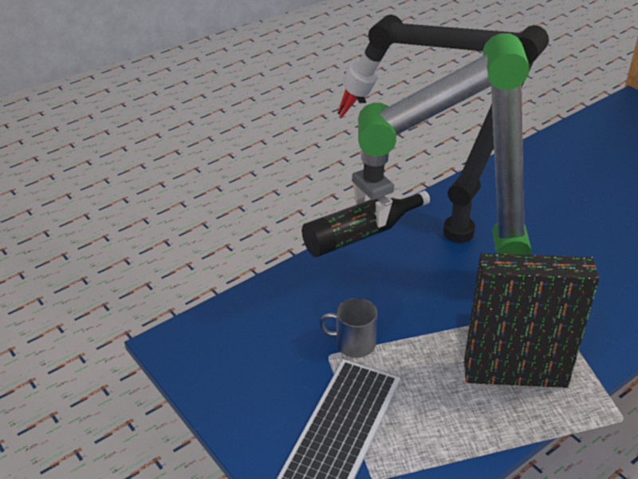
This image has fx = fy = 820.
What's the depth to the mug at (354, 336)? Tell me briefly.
The depth is 5.7 ft.

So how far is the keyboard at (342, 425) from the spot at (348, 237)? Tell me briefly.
I get 1.3 ft.

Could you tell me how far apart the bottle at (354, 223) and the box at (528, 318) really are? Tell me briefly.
Straight line: 1.3 ft.

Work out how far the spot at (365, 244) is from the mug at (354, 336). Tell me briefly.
Estimated: 1.3 ft.

